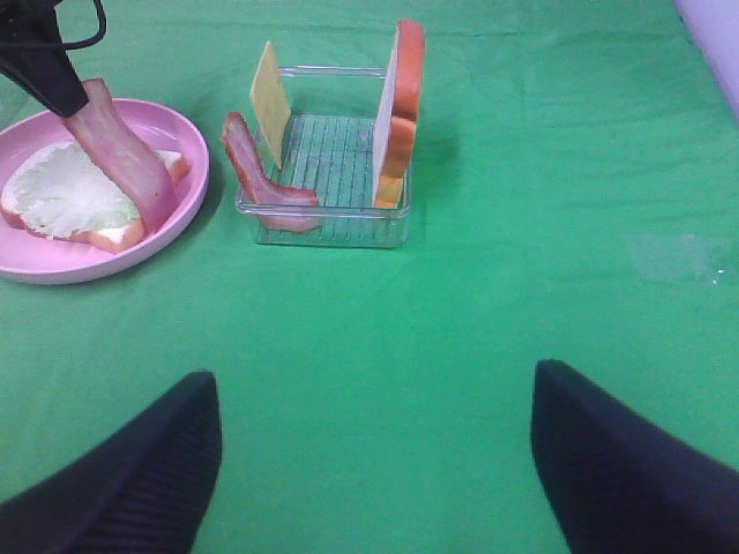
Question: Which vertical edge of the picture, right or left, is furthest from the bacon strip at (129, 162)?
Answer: right

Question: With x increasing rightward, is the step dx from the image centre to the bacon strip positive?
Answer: no

